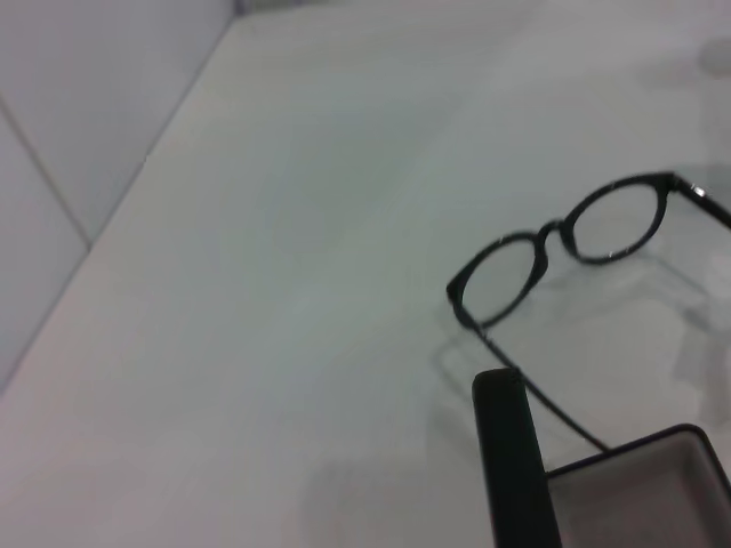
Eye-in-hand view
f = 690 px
<question>How far are the point at (80, 222) and the point at (613, 195) from each other? Answer in cm.</question>
<answer>I'd say 38.2 centimeters.</answer>
<question>Measure how far the point at (657, 372) and the point at (701, 118) are from each other. Answer in cm.</question>
<answer>Around 22.9 centimeters, point to point.</answer>
<question>Of the point at (270, 194) and the point at (613, 195), which sits deeper in the scene?</question>
<answer>The point at (270, 194) is the more distant one.</answer>
